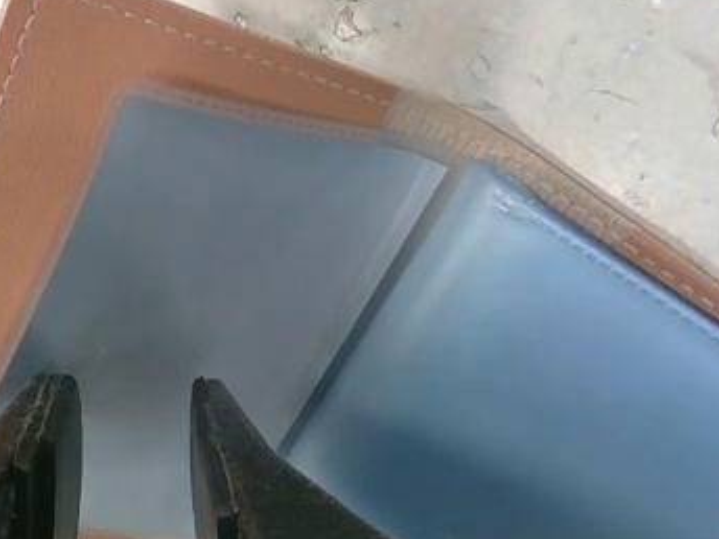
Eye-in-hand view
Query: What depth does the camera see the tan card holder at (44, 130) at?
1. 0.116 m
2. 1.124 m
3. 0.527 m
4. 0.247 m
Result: 1
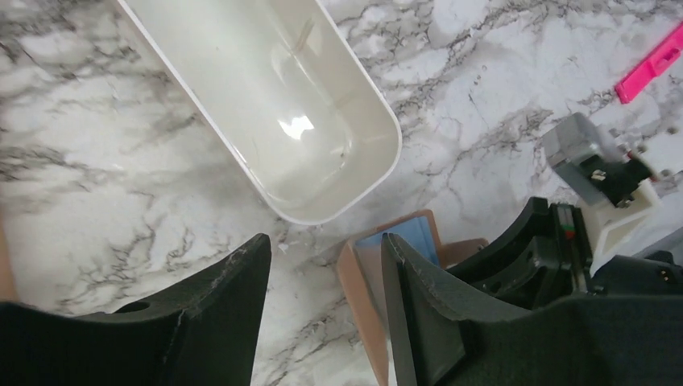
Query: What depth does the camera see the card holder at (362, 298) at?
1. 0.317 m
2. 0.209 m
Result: 1
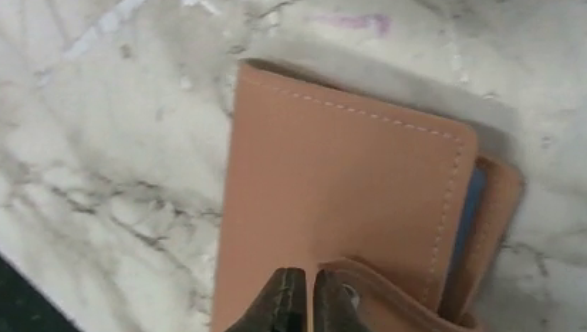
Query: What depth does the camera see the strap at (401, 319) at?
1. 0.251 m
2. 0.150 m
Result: 2
